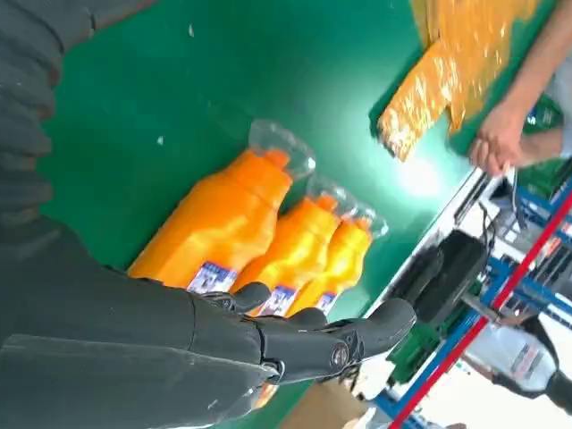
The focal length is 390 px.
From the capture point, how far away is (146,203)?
0.30m

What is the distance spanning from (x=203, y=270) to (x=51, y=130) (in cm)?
14.0

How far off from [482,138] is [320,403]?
2.072 feet

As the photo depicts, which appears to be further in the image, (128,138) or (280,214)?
(280,214)

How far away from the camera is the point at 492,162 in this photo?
675 mm

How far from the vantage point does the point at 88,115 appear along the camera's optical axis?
0.24m

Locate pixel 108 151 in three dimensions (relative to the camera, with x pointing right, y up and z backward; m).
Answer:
(-0.115, 0.041, -0.262)

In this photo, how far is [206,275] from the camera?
0.31 meters

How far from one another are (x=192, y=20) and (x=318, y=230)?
22.4 cm

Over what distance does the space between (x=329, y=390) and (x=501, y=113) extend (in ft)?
2.16

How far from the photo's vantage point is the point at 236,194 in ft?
1.00

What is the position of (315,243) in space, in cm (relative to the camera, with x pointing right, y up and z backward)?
(3.1, -3.0, -39.6)

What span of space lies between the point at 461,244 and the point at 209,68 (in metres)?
0.81

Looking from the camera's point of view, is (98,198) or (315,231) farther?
(315,231)

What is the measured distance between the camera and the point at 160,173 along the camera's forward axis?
29.7 cm

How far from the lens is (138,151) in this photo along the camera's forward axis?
0.28 m

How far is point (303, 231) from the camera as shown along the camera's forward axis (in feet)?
1.29

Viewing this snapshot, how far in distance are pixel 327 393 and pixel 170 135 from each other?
2.404 ft

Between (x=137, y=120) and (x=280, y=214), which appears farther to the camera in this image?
(x=280, y=214)

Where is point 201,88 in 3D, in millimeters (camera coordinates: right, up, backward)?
(-59, 90, -281)

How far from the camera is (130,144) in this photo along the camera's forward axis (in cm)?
26.9
